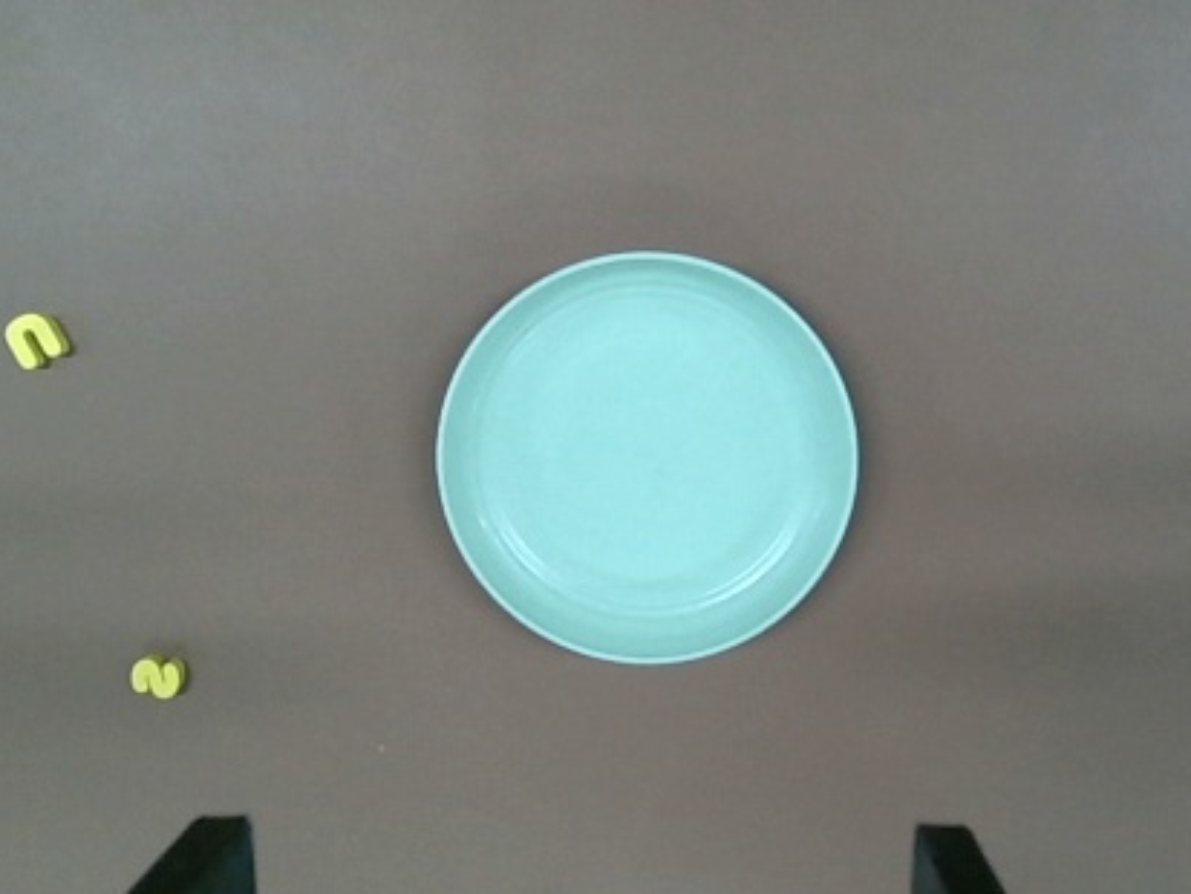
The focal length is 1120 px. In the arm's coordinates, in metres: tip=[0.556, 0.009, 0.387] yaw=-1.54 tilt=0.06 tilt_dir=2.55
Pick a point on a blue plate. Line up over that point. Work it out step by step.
Blue plate: pixel (644, 439)
Spot straight below the gripper: (664, 436)
Gap right in the image ≈ -0.010 m
Gap up in the image ≈ -0.002 m
Image right, in the arm's axes = (cos(yaw), sin(yaw)) = (cos(-1.54), sin(-1.54)) = (0.031, -1.000)
Image up, in the arm's axes = (-sin(yaw), cos(yaw)) = (1.000, 0.031)
Move = gap right * image right + gap up * image up = -0.010 * (0.031, -1.000) + (-0.002) * (1.000, 0.031) = (-0.002, 0.010) m
Goal = tip + move = (0.556, 0.009) + (-0.002, 0.010) = (0.554, 0.019) m
Length of the move = sqrt((-0.002)^2 + 0.010^2) = 0.010 m
Lined up to begin with (within 0.02 m)? 0.010 < 0.02, so yes
